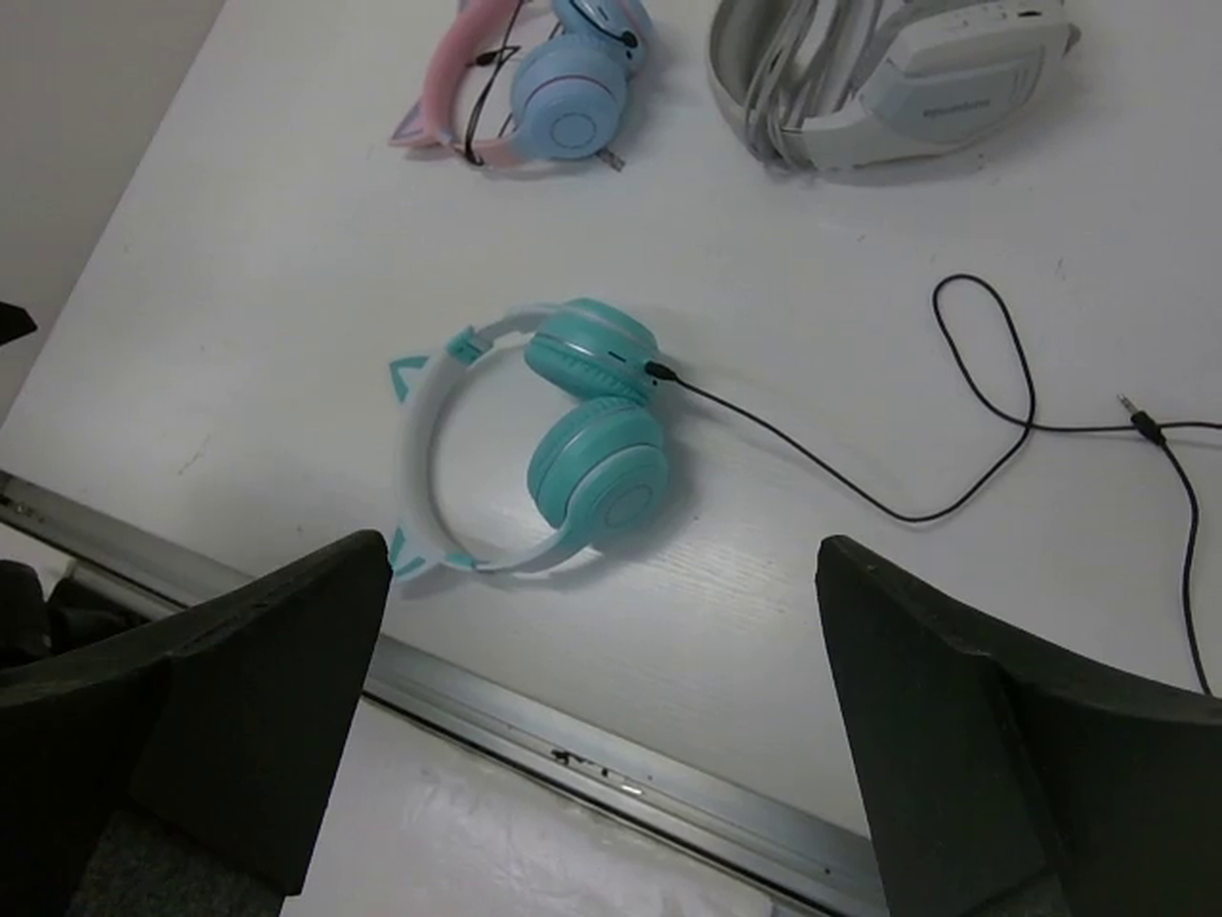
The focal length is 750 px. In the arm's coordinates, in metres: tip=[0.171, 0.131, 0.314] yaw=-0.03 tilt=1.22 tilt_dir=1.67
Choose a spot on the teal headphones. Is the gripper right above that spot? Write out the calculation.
Teal headphones: at (600, 469)
Going straight down, the gripper lands at: (806, 653)
Offset right in the picture: about -0.094 m
Offset up in the picture: about 0.094 m
Picture right, in the arm's axes = (cos(yaw), sin(yaw)) = (cos(-0.03), sin(-0.03)) = (1.000, -0.030)
Picture up, in the arm's axes = (-sin(yaw), cos(yaw)) = (0.030, 1.000)
Move = offset right * picture right + offset up * picture up = -0.094 * (1.000, -0.030) + 0.094 * (0.030, 1.000) = (-0.091, 0.097) m
New position = tip + move = (0.171, 0.131) + (-0.091, 0.097) = (0.080, 0.228) m
Length of the move = sqrt((-0.091)^2 + 0.097^2) = 0.133 m
Lined up (within 0.02 m)? 0.133 >= 0.02, so no
